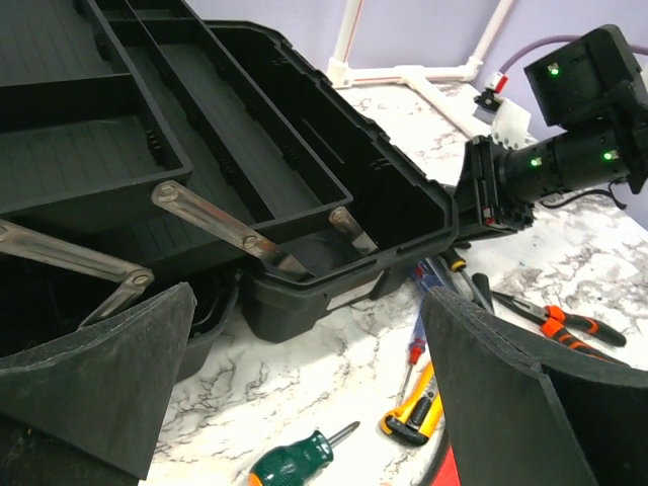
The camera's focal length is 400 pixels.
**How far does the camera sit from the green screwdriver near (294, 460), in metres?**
About 0.27 m

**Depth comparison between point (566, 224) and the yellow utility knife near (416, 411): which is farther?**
Point (566, 224)

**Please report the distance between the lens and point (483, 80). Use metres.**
About 0.89 m

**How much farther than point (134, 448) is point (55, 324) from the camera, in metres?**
About 0.17 m

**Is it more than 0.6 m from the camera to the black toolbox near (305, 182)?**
No

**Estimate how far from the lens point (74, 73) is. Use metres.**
About 0.24 m

